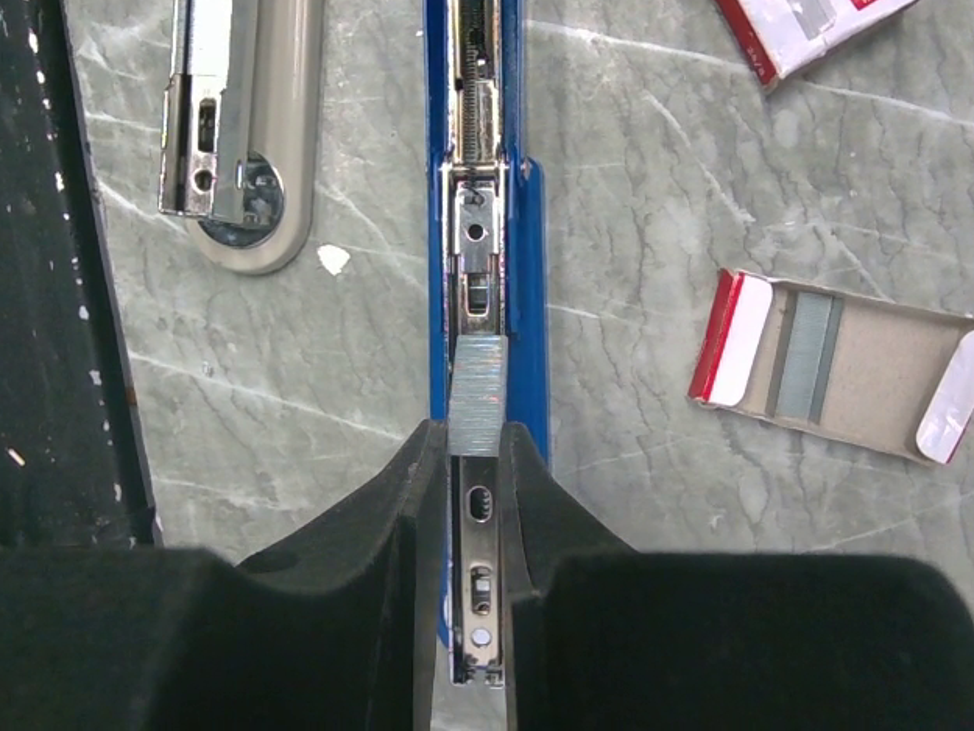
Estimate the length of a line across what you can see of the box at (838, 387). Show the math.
Physical span: about 4.0 cm
Endpoints: (825, 437), (862, 297)
Apparent span = sqrt((862 - 825)^2 + (437 - 297)^2) = 145 px
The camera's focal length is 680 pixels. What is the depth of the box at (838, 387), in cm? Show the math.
Distance from the camera = focal length * physical span / apparent span = 680 * 4.0 / 145 = 18.8 cm
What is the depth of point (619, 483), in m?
0.202
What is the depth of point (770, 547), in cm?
20.0
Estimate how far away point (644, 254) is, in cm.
19.3
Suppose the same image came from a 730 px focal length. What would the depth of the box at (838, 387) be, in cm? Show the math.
Distance from the camera = focal length * physical span / apparent span = 730 * 4.0 / 145 = 20.1 cm
